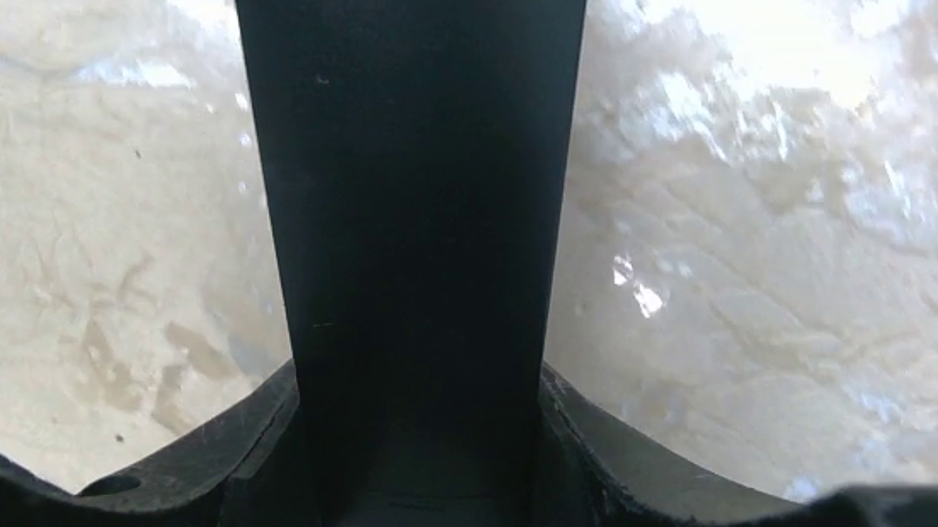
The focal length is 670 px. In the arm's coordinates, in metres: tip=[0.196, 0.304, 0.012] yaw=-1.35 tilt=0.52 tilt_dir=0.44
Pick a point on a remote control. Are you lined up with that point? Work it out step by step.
Remote control: at (407, 203)
Going straight down, the gripper lands at: (422, 361)
Error right in the picture ≈ 0.005 m, after correcting for the viewing angle (in raw pixels, the point is left of the landing spot)
Error up in the picture ≈ 0.049 m
Picture right, in the arm's axes = (cos(yaw), sin(yaw)) = (cos(-1.35), sin(-1.35)) = (0.219, -0.976)
Picture up, in the arm's axes = (-sin(yaw), cos(yaw)) = (0.976, 0.219)
Move = error right * picture right + error up * picture up = 0.005 * (0.219, -0.976) + 0.049 * (0.976, 0.219) = (0.049, 0.006) m
Target = tip + move = (0.196, 0.304) + (0.049, 0.006) = (0.245, 0.310) m
Length of the move = sqrt(0.049^2 + 0.006^2) = 0.049 m
Lined up (within 0.02 m)? 0.049 >= 0.02, so no
